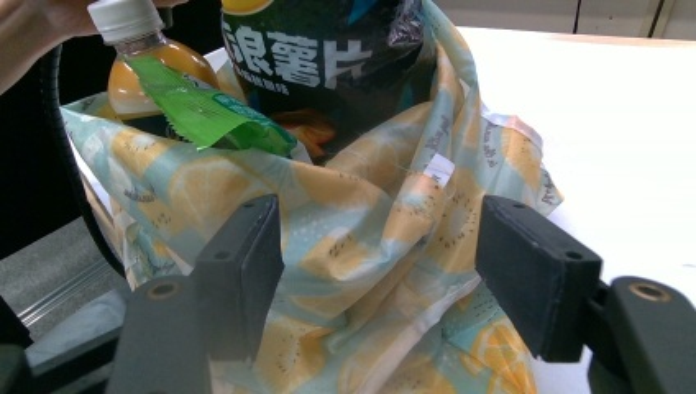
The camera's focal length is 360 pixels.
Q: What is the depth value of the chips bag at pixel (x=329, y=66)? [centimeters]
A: Roughly 14.6cm.
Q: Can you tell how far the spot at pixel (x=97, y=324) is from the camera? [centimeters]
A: Roughly 38.5cm.
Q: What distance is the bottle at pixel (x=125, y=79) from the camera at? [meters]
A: Roughly 0.177m.
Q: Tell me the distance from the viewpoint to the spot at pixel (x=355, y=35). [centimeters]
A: Roughly 13.8cm.
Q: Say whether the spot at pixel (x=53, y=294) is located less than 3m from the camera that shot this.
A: Yes.
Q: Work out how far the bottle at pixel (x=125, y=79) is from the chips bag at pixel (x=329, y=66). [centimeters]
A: Roughly 10.8cm.
